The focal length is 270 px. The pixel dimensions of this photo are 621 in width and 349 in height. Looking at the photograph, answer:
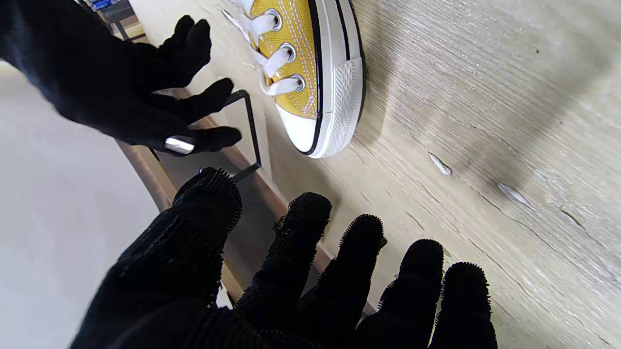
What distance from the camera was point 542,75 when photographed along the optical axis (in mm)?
105

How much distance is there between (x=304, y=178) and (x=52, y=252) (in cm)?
49.9

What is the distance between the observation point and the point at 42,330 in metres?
0.424

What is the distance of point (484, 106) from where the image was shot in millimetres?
130

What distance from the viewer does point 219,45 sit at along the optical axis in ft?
1.216

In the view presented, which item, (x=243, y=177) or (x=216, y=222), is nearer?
(x=216, y=222)

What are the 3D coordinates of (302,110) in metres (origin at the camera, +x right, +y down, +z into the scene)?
(-0.001, -0.052, 0.185)

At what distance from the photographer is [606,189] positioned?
10.8 centimetres

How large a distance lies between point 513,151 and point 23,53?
26.7cm

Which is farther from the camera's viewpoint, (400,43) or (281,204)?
(281,204)

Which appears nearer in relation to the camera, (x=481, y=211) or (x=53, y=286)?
(x=481, y=211)

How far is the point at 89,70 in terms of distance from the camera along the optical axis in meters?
0.161

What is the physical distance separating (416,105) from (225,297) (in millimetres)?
238

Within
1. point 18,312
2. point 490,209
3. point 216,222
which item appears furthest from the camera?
point 18,312

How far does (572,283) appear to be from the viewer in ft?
0.471

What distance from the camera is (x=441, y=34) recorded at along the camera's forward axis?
0.418 feet

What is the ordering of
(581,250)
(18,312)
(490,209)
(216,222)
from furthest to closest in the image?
(18,312)
(490,209)
(581,250)
(216,222)

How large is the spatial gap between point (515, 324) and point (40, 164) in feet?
2.708

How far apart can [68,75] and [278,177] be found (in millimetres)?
360

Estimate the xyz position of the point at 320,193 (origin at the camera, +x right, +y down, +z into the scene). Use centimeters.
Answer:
(2.4, 1.1, 36.9)

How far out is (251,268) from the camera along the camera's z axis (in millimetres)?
509

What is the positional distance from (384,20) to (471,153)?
0.296ft

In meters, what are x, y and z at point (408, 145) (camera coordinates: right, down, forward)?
(0.074, -0.028, 0.186)
